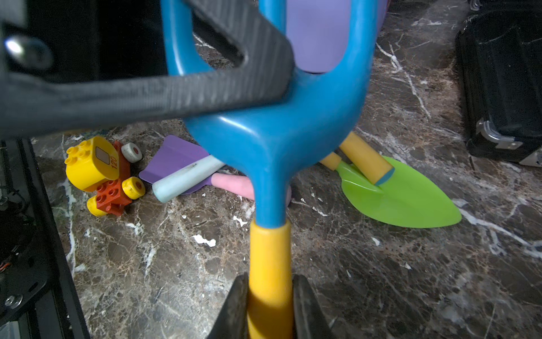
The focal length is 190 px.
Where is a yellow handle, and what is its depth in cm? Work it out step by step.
Position in the image: (270, 308)
Opposite edges: (249, 279), (291, 279)
Span in the image = 291 - 249 = 42 px
True span: about 1.5 cm
Depth = focal length * true span / span in the image = 190 * 1.5 / 42 = 6.8 cm
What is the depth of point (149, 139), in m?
0.318
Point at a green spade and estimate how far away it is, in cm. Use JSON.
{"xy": [407, 201], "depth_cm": 18.8}
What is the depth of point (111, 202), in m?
0.237
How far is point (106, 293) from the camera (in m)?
0.211
